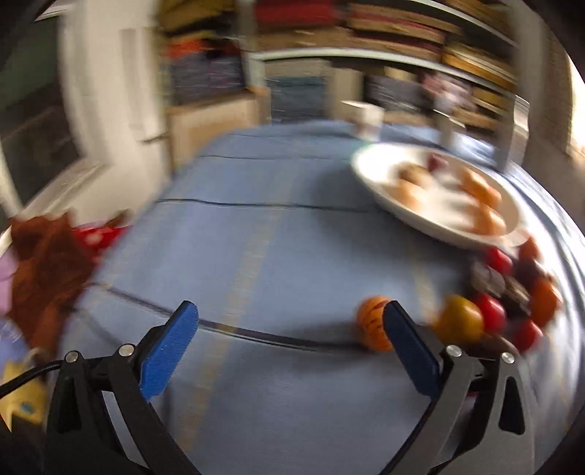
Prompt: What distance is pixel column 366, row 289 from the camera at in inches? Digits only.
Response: 7

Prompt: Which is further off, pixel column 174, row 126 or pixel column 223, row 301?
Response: pixel column 174, row 126

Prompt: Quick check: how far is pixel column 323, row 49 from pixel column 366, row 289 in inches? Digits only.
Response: 52

